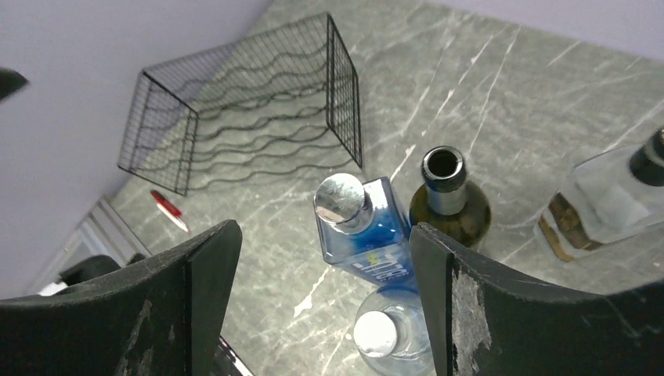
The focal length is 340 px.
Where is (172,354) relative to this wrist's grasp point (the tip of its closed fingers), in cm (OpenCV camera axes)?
(-3.8, 2.6, -6.0)

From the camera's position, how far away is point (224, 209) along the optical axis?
632 millimetres

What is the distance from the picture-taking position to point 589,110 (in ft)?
1.58

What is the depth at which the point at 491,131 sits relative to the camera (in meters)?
0.52

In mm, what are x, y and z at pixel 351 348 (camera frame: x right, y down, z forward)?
(19, 225, 472)

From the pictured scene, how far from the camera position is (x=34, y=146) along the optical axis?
0.60 metres

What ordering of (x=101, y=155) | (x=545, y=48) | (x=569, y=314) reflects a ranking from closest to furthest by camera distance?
(x=569, y=314)
(x=545, y=48)
(x=101, y=155)

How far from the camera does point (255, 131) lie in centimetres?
67.3

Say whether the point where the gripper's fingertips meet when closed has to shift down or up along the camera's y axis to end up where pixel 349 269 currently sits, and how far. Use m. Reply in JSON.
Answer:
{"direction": "down", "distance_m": 0.047}

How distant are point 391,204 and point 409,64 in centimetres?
44.7

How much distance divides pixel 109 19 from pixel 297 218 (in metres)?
0.49

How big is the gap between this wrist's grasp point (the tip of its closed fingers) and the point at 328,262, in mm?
97

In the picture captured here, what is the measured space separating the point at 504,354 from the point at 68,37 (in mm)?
760

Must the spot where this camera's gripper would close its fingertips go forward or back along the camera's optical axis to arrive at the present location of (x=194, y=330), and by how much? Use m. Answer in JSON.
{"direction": "back", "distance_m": 0.046}

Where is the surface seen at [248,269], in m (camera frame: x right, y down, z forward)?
(-0.151, 0.139, 0.571)

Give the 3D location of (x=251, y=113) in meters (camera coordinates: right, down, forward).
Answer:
(-0.177, -0.150, 0.695)

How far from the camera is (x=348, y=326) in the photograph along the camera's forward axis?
48.5cm

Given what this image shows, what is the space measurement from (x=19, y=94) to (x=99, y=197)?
252 millimetres

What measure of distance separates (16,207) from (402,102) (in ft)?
2.43

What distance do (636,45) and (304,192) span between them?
53.9 cm

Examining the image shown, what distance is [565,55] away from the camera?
20.53 inches

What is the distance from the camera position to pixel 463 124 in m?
0.54

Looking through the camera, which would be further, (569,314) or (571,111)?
(571,111)

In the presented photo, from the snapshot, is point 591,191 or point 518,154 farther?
point 518,154

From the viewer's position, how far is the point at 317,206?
215mm

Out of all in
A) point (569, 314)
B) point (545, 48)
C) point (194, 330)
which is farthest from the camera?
point (545, 48)

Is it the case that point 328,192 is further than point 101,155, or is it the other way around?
point 101,155
